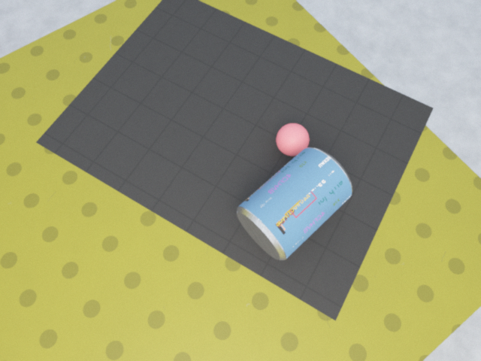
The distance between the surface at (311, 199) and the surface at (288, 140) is 9.3 cm.
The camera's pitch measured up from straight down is 22°.
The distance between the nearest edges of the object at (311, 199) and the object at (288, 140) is 0.8 cm.
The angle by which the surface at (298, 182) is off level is 11°.
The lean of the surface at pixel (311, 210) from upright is 53°.
